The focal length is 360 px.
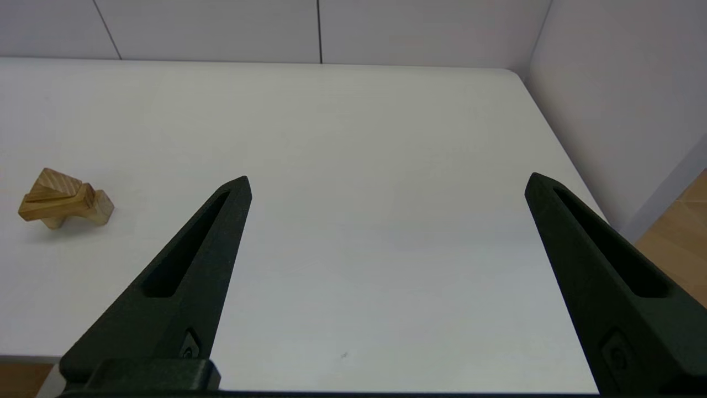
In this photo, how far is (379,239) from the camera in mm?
360

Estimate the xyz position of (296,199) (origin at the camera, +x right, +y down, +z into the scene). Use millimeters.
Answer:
(-65, -2, 401)

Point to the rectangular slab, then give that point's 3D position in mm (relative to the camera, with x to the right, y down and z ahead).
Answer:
(52, 201), at (-307, 0, 360)

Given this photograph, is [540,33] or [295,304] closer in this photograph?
[295,304]

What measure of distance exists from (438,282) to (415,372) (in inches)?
3.35

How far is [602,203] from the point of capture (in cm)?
43.0

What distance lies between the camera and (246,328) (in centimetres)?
29.2

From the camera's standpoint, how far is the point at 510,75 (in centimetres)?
63.1

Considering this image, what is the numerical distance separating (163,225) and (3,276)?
139mm

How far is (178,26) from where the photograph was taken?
0.611 metres

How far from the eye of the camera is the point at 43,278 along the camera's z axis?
327 mm

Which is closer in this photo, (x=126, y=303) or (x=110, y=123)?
(x=126, y=303)

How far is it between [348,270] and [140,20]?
1.931ft

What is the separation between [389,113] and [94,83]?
0.503 meters

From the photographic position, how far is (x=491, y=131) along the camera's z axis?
502mm

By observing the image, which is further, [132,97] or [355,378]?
[132,97]

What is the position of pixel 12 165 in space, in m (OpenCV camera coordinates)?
(-0.428, -0.045, 0.444)

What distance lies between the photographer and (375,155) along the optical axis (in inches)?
18.10
